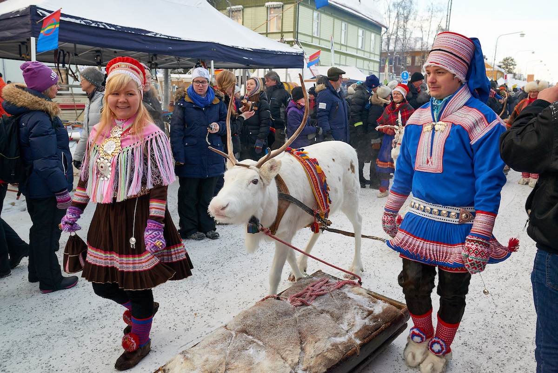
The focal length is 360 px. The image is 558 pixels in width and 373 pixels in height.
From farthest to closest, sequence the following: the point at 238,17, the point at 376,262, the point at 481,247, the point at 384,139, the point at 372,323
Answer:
the point at 238,17 → the point at 384,139 → the point at 376,262 → the point at 372,323 → the point at 481,247

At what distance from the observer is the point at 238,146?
6.30 meters

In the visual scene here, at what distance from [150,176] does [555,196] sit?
2.25 m

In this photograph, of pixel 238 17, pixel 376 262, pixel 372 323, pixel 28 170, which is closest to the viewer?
pixel 372 323

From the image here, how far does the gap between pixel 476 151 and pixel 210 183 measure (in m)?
3.66

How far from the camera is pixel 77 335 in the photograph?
9.92ft

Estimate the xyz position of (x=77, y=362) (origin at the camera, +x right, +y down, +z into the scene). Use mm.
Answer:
(-1494, 1303, 2691)

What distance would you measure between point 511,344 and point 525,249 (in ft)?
7.81

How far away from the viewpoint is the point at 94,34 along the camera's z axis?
18.5ft

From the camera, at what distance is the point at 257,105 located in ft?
22.0

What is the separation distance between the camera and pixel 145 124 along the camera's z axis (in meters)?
2.54

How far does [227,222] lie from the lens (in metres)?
2.52

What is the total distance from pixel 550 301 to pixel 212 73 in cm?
712

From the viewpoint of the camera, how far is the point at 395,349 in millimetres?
2807

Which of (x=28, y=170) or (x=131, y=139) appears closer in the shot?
(x=131, y=139)

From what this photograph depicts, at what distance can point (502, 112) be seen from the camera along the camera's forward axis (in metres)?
9.02

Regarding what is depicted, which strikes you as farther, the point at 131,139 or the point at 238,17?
the point at 238,17

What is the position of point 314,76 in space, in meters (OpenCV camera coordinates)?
(1.51, -4.73, 15.59)

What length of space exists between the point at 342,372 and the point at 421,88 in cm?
972

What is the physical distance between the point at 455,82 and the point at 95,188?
2453mm

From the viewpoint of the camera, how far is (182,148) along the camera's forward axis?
15.6 feet

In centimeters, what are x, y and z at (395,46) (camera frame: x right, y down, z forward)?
(1281, -1539, 3994)

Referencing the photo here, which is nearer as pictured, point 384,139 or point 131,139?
point 131,139
